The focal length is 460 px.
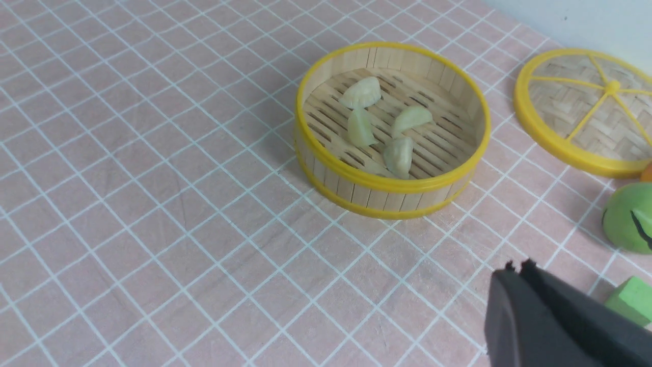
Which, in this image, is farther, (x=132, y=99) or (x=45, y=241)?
(x=132, y=99)

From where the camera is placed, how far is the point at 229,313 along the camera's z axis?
0.453 metres

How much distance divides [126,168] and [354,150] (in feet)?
0.877

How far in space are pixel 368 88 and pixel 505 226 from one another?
9.08 inches

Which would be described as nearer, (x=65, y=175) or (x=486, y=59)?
(x=65, y=175)

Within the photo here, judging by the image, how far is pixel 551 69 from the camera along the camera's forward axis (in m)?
0.663

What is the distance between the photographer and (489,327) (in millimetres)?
107

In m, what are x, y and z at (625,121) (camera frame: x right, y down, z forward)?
(0.379, -0.093, 0.607)

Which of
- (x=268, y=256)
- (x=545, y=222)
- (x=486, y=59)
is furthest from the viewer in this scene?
(x=486, y=59)

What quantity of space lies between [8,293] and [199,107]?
296 mm

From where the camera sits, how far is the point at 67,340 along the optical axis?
1.408 feet

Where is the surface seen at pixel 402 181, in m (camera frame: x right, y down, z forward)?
(0.069, -0.011, 0.478)

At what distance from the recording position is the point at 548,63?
0.671 m

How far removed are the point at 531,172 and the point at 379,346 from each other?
30.0 centimetres

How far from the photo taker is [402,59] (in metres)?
0.584

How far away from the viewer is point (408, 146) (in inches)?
20.63

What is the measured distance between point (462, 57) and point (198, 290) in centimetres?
50.3

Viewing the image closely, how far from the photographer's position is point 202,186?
1.757 ft

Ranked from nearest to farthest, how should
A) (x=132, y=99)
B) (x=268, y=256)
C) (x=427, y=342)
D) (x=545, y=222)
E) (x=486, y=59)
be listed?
(x=427, y=342)
(x=268, y=256)
(x=545, y=222)
(x=132, y=99)
(x=486, y=59)

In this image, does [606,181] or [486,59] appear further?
[486,59]

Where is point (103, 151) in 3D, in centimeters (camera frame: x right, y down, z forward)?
(-27.8, -4.8, 55.5)

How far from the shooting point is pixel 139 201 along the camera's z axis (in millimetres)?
520

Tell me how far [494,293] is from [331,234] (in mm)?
411
